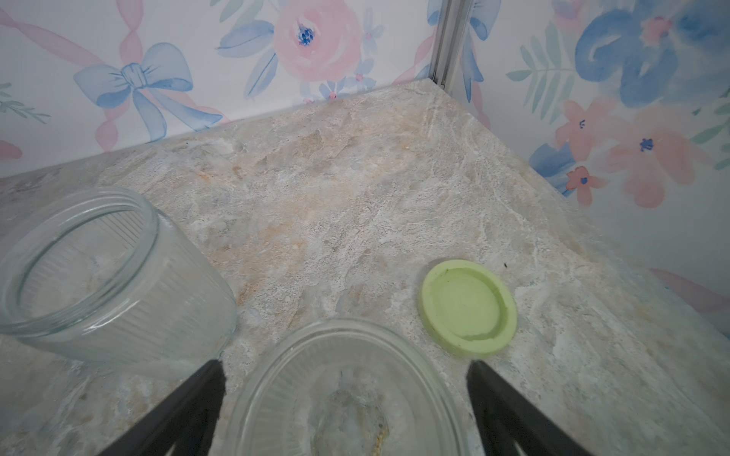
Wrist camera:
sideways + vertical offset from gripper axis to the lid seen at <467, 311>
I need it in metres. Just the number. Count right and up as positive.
0.105, -0.076
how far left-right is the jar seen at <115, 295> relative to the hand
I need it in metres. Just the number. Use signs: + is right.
-0.112
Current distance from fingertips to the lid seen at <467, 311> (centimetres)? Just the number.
17.1
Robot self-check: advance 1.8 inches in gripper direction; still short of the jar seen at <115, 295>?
No
